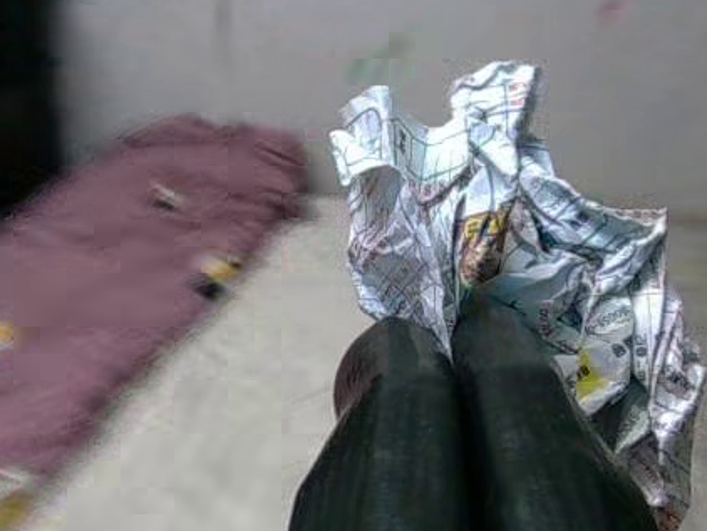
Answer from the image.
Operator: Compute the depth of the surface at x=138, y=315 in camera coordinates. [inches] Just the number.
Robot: 36.0
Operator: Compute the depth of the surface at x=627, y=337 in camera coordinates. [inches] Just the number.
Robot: 4.7
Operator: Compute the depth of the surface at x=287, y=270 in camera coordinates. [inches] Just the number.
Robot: 43.3
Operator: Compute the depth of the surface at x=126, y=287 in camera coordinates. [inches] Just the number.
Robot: 38.9
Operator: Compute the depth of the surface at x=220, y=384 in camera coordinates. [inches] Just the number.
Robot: 32.1
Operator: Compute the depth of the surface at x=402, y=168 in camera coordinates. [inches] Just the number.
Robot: 4.4
